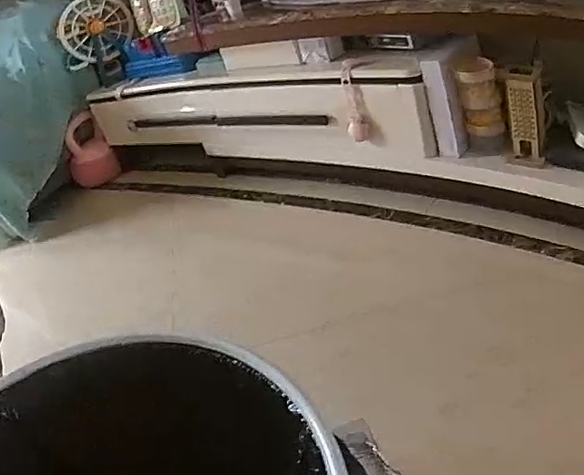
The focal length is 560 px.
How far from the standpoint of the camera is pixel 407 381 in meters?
0.840

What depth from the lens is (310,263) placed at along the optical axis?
118.0 centimetres

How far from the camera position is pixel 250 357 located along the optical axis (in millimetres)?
189

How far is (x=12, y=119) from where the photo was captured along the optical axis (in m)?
1.631

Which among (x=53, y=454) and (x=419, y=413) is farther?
(x=419, y=413)

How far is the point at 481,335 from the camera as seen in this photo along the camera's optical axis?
887 mm

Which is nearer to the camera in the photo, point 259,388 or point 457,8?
point 259,388

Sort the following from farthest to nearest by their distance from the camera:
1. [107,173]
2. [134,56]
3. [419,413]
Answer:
[107,173], [134,56], [419,413]

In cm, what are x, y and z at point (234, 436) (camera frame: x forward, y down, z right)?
(20.2, 7.5, -2.1)

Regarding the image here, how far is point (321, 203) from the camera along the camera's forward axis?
4.512 ft

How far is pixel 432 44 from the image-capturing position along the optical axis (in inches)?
46.33

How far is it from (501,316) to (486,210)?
0.334 meters

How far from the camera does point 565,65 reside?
3.608ft

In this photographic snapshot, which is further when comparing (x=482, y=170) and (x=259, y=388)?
(x=482, y=170)

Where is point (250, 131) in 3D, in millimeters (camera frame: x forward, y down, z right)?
(1464, -279, -98)

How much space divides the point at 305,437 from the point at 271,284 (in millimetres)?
986

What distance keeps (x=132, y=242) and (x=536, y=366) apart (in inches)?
41.42

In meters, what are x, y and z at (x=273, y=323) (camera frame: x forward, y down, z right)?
(1.041, 0.159, -0.034)

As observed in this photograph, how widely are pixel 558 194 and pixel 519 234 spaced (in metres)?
0.120

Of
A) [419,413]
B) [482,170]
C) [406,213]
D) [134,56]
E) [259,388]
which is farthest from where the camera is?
[134,56]

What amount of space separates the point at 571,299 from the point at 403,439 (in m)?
0.423

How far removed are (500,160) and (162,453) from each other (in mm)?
1078

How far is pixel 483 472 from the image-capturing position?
0.668m
